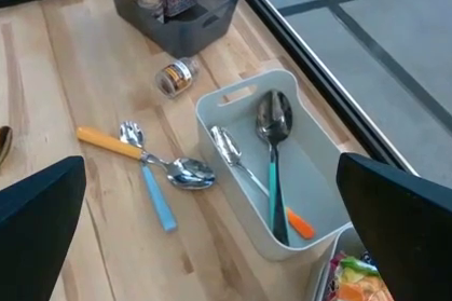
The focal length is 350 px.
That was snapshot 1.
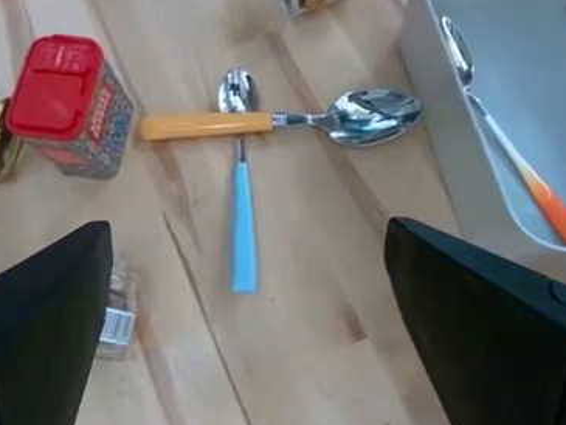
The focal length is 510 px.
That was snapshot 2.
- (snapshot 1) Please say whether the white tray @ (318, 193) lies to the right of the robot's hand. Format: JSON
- {"value": true}
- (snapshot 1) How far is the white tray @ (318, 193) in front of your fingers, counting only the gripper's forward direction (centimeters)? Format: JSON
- {"value_cm": 27.0}
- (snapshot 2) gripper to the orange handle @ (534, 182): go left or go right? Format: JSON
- {"value": "right"}
